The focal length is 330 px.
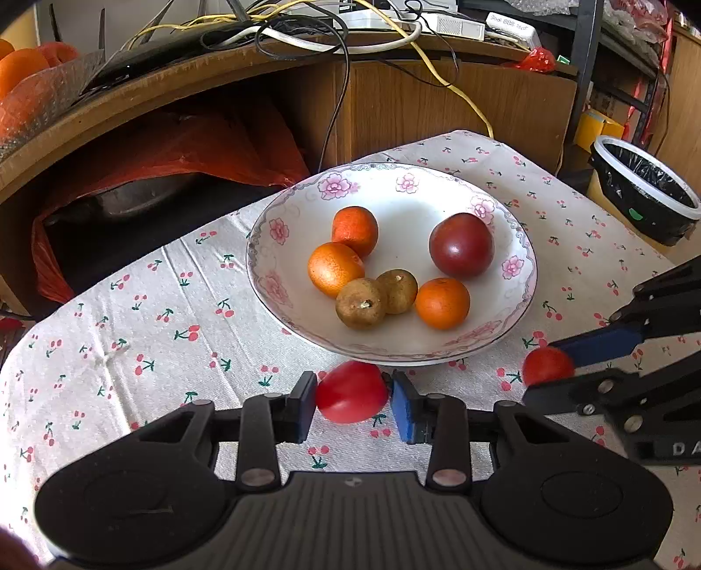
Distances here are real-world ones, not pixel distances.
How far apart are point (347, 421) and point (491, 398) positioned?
81 mm

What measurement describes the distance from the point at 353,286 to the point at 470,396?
8.6 centimetres

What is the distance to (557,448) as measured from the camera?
61mm

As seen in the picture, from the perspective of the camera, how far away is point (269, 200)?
262 mm

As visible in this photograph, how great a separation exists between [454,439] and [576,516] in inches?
1.53

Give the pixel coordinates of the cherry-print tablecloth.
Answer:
(153,307)

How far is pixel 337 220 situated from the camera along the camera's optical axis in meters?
0.201

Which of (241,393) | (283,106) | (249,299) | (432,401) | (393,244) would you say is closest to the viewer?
(432,401)

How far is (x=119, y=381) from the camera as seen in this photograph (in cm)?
16.1

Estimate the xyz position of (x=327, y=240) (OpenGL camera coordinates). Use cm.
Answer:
(-1.7, 4.6, -23.1)

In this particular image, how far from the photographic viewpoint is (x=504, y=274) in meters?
0.194

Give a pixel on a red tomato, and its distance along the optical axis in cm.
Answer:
[351,391], 13.7 cm

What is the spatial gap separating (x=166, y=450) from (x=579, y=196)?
1.289 feet

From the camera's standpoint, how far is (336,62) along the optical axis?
0.265 meters

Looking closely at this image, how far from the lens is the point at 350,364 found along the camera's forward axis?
15.0 centimetres

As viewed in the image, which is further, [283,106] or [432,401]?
[283,106]

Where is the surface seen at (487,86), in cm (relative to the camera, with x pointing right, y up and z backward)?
(17.1, 27.4, -31.7)

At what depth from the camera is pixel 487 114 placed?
1.144ft

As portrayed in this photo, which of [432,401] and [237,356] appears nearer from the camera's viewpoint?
[432,401]
